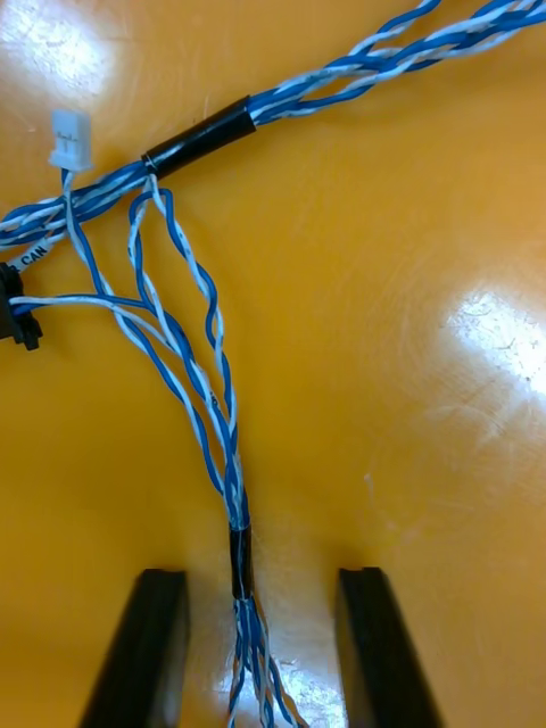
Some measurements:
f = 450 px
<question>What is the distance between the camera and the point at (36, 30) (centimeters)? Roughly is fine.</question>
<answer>8 cm</answer>
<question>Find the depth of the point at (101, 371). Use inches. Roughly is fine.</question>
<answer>4 in</answer>
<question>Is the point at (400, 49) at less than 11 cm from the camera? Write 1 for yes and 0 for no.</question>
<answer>1</answer>
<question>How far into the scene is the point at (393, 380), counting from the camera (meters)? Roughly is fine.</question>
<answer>0.09 m</answer>
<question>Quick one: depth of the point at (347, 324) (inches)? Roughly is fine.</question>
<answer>4 in</answer>
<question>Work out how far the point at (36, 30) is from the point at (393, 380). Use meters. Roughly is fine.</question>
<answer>0.09 m</answer>
